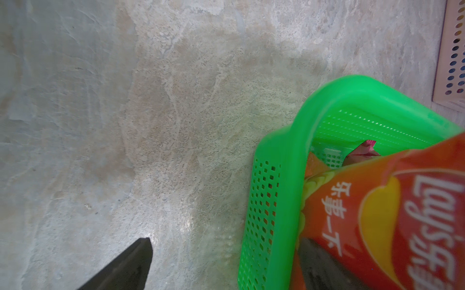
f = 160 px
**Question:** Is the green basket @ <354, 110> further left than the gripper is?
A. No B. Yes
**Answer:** A.

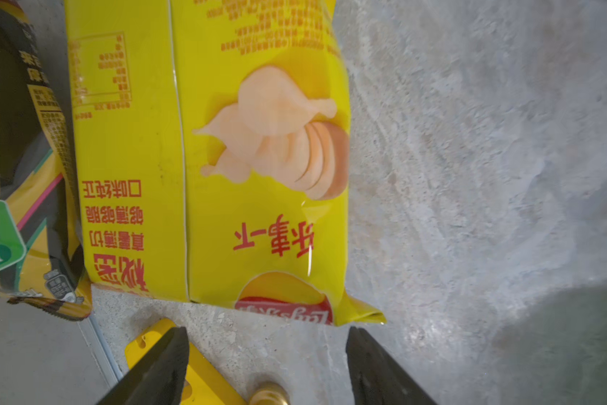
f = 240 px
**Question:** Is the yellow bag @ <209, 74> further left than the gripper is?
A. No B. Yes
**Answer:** B.

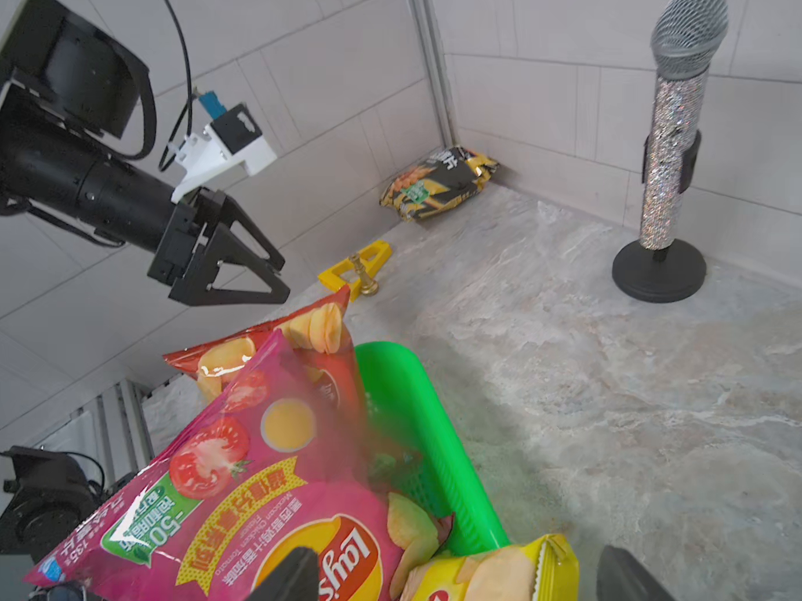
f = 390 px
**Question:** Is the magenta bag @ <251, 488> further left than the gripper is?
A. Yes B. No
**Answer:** A.

